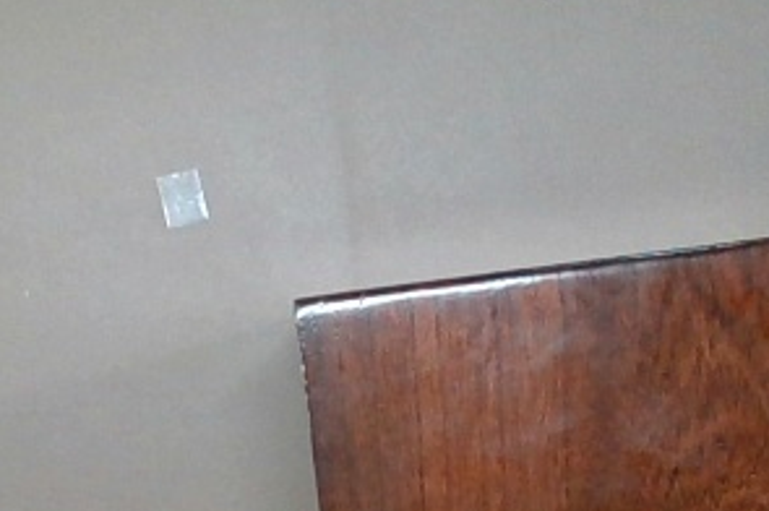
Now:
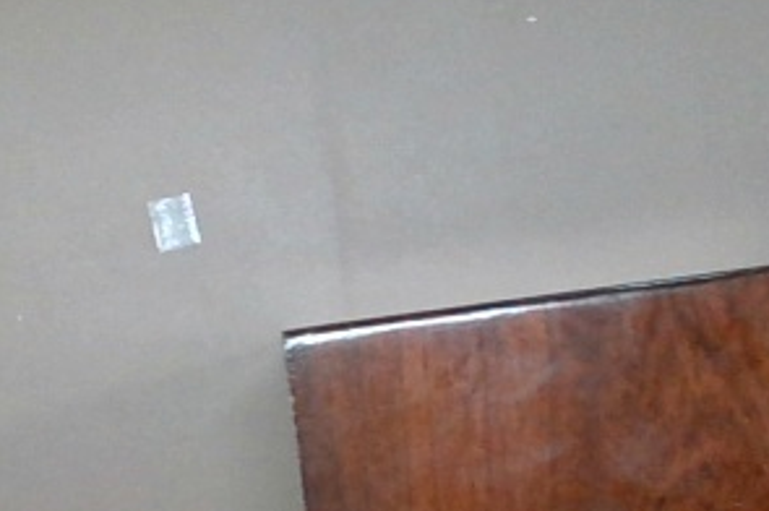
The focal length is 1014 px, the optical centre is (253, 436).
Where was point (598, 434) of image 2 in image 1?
[611, 404]
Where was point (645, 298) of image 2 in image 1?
[660, 267]
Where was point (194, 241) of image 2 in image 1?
[203, 216]
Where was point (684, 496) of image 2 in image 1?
[698, 468]
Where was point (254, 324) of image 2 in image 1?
[264, 300]
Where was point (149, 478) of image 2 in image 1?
[157, 455]
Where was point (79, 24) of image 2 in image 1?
out of view
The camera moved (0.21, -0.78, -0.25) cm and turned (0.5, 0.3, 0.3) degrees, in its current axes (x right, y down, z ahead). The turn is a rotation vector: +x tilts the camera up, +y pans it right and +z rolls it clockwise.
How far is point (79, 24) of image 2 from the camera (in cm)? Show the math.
Same point in image 1: out of view, so can't triangulate
Depth by eye ≈ 57.0 cm
